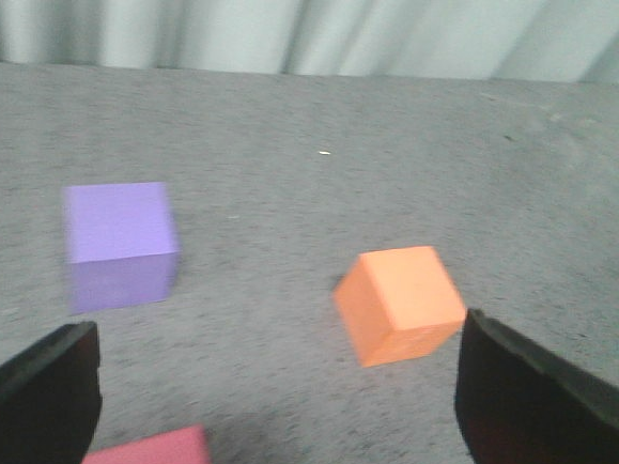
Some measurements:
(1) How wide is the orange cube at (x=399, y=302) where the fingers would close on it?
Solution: 0.083 meters
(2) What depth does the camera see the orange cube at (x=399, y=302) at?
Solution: 0.352 meters
